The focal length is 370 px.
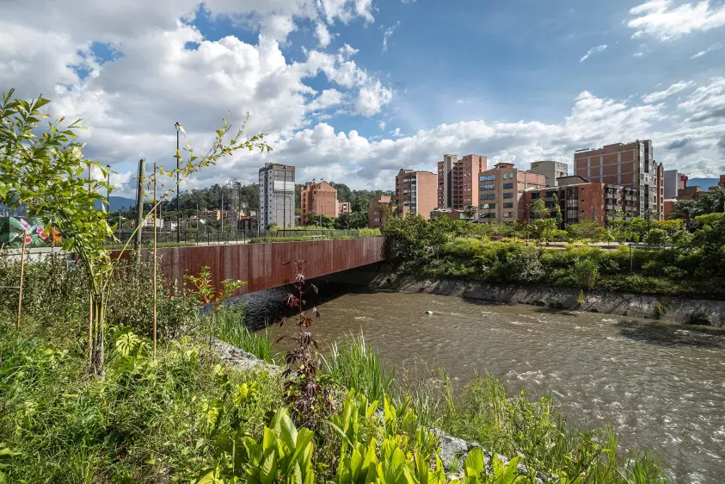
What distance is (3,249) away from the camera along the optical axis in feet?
23.0

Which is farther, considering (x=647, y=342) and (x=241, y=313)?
(x=647, y=342)

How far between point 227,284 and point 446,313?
50.8ft

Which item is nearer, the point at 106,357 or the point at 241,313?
the point at 106,357

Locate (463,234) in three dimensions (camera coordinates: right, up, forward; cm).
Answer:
(1138, 83, 4147)

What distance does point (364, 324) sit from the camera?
57.0 ft

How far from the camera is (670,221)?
39.0 metres

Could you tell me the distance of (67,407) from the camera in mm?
3025

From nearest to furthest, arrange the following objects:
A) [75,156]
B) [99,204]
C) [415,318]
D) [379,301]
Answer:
1. [75,156]
2. [99,204]
3. [415,318]
4. [379,301]

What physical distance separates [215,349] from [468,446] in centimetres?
369

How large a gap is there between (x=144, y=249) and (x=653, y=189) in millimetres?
96590

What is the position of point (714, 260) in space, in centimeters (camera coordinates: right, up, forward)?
(1819, -96, 1897)

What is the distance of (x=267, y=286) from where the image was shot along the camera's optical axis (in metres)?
13.7

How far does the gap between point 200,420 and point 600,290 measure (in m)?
23.4

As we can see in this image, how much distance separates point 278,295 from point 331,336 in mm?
10540

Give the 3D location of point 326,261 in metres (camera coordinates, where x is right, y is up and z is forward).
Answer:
(-1.81, -0.97, 18.38)

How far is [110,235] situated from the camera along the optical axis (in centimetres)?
378

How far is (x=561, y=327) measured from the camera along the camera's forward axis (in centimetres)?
1680

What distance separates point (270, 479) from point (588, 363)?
1280cm

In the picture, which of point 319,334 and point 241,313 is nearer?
point 241,313

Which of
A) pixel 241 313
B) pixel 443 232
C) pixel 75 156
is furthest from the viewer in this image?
pixel 443 232

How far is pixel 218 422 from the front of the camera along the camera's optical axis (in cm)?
314

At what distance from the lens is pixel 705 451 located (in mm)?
6883
